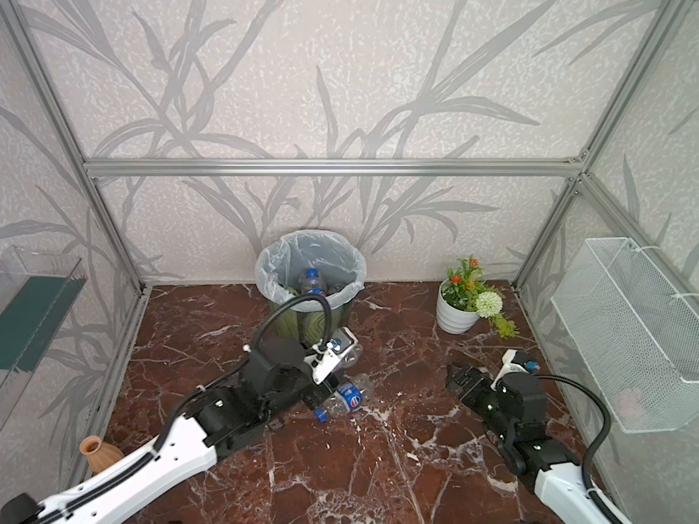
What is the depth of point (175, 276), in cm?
124.8
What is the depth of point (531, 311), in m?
1.225
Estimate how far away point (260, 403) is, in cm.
51.9
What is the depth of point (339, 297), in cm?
83.4
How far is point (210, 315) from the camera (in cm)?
115.5
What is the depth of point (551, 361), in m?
1.110
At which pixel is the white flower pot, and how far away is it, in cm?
(454, 320), 105.3 cm
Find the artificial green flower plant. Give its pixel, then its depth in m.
(466, 286), 1.009 m
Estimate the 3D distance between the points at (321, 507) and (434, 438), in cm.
30.2
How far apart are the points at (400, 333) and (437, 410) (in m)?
0.242
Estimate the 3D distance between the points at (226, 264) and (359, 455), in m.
0.676
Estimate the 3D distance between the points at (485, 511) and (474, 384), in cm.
29.1
